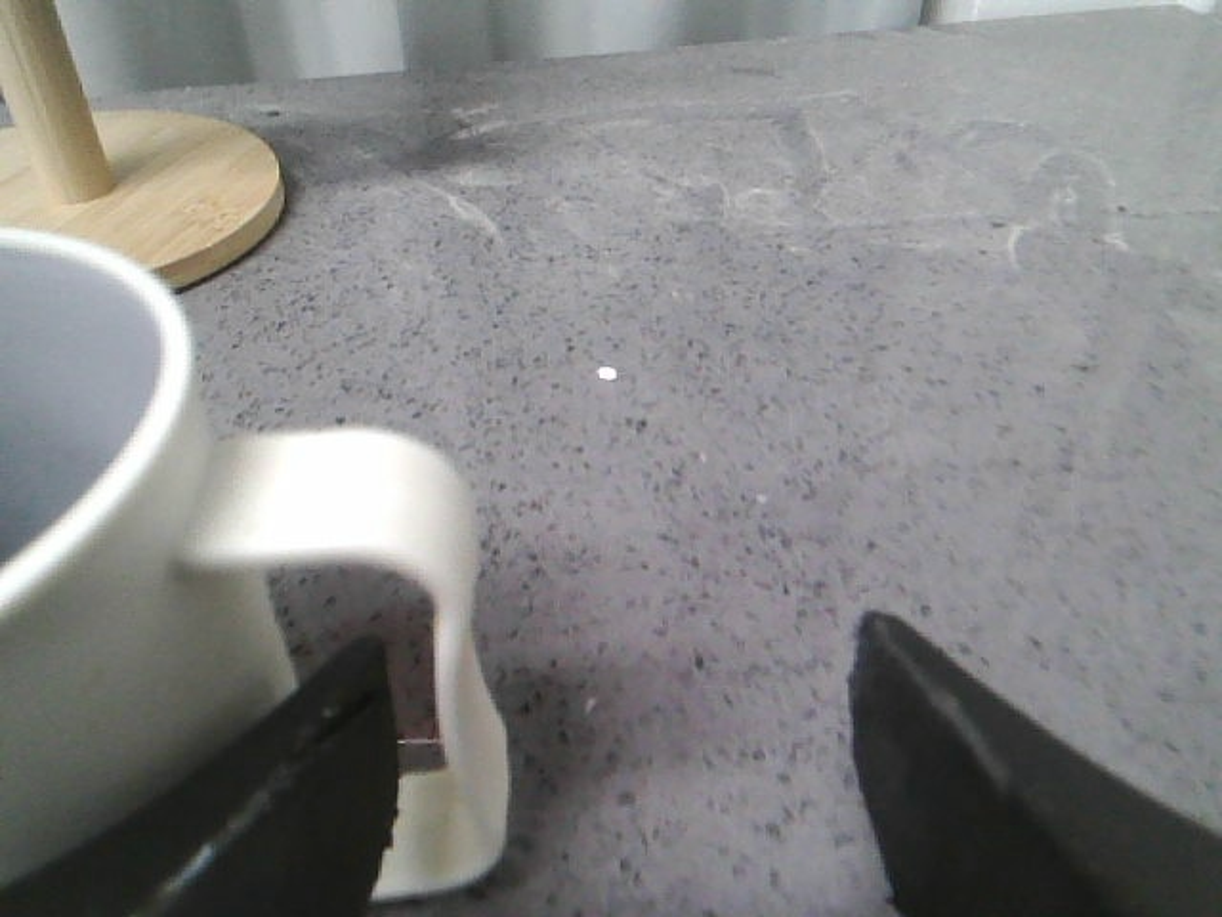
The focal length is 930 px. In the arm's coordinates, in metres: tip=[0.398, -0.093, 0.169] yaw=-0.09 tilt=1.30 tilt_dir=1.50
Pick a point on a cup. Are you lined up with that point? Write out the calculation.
Cup: at (146, 526)
Going straight down, the gripper lands at: (650, 882)
Offset right in the picture ≈ -0.039 m
Offset up in the picture ≈ -0.013 m (measured in the arm's xy plane; from this camera angle, the point appears above the landing spot)
Picture right, in the arm's axes = (cos(yaw), sin(yaw)) = (cos(-0.09), sin(-0.09)) = (0.996, -0.090)
Picture up, in the arm's axes = (-sin(yaw), cos(yaw)) = (0.090, 0.996)
Move = offset right · picture right + offset up · picture up = -0.039 · (0.996, -0.090) + (-0.013) · (0.090, 0.996) = (-0.040, -0.009) m
Target = tip + move = (0.398, -0.093) + (-0.040, -0.009) = (0.358, -0.102) m
Length of the move = √((-0.040)² + (-0.009)²) = 0.041 m
Lined up (within 0.02 m)? 0.041 ≥ 0.02, so no
